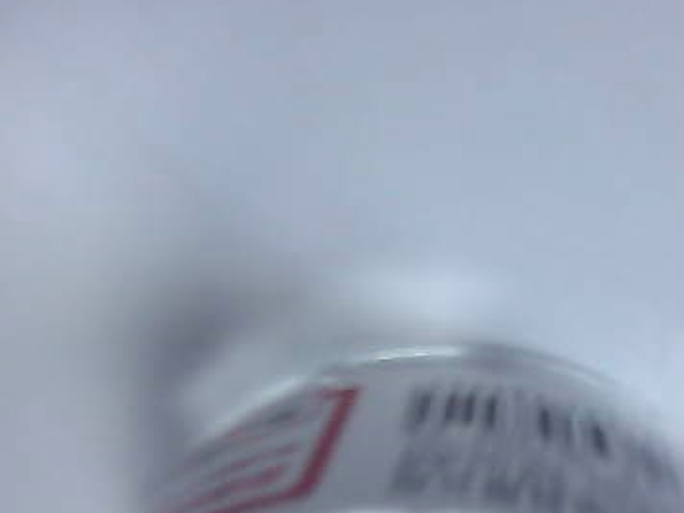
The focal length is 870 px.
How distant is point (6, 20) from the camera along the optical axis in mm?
116

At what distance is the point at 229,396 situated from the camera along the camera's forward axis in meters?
0.12

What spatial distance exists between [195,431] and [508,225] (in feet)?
0.18

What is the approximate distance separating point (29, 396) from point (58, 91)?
45 millimetres

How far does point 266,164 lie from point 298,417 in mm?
35

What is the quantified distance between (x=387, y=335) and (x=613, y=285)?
0.101 ft

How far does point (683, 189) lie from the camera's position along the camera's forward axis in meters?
0.10

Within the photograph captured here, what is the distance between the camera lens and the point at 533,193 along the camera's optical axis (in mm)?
109

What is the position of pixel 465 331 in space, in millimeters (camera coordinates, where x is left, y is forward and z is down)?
(-17, 116, 10)

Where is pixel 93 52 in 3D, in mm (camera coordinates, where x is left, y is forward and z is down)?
(31, 115, -26)

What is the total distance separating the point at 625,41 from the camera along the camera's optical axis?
0.333ft

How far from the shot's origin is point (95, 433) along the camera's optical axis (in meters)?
0.13

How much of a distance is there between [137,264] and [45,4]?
0.03 metres

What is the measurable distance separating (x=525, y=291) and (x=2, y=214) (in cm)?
7.1

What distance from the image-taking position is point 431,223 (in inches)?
4.43

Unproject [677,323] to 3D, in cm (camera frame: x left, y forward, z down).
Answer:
(-4.4, 11.0, 0.9)

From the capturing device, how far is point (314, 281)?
0.387ft

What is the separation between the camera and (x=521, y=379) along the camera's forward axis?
11.8cm
